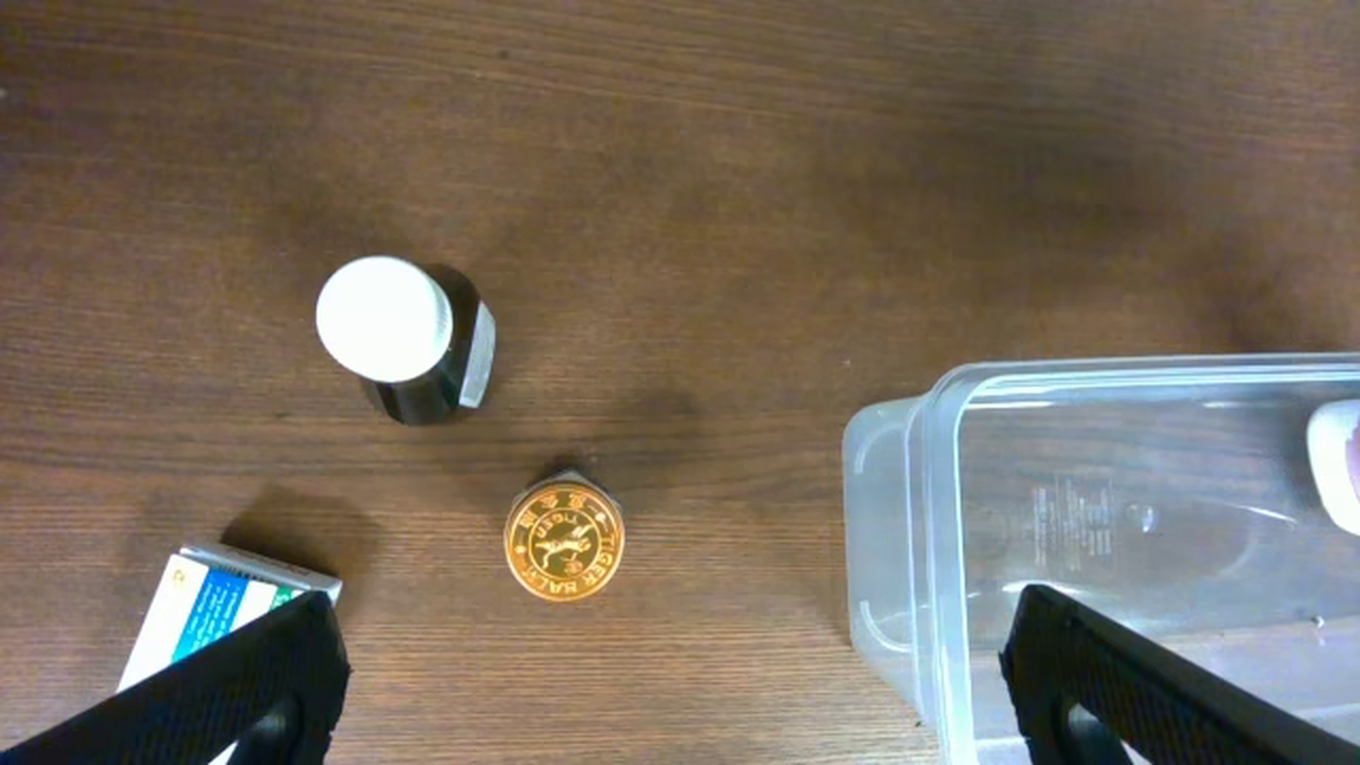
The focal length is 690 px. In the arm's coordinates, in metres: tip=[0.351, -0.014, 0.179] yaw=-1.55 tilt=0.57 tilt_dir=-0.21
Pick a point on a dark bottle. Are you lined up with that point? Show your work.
Dark bottle: pixel (404, 321)
Where the gripper would land: (616, 525)
Offset right in the picture: about -0.057 m
Offset up in the picture: about 0.055 m
Picture right, in the arm's axes = (cos(yaw), sin(yaw)) = (cos(-1.55), sin(-1.55)) = (0.021, -1.000)
Picture up, in the arm's axes = (-sin(yaw), cos(yaw)) = (1.000, 0.021)
Move = offset right * picture right + offset up * picture up = -0.057 * (0.021, -1.000) + 0.055 * (1.000, 0.021) = (0.054, 0.058) m
Goal = tip + move = (0.351, -0.014) + (0.054, 0.058) = (0.405, 0.044) m
Distance to move = sqrt(0.054^2 + 0.058^2) = 0.079 m
Lined up (within 0.02 m)? 0.079 >= 0.02, so no
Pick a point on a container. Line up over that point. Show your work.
Container: pixel (1101, 479)
Where the gripper would land: (616, 525)
Offset right in the picture: about 0.229 m
Offset up in the picture: about 0.014 m
Picture right, in the arm's axes = (cos(yaw), sin(yaw)) = (cos(-1.55), sin(-1.55)) = (0.021, -1.000)
Picture up, in the arm's axes = (-sin(yaw), cos(yaw)) = (1.000, 0.021)
Move = offset right * picture right + offset up * picture up = 0.229 * (0.021, -1.000) + 0.014 * (1.000, 0.021) = (0.019, -0.229) m
Goal = tip + move = (0.351, -0.014) + (0.019, -0.229) = (0.370, -0.243) m
Distance to move = sqrt(0.019^2 + (-0.229)^2) = 0.230 m
Lined up before the move (within 0.02 m)? 0.230 >= 0.02, so no
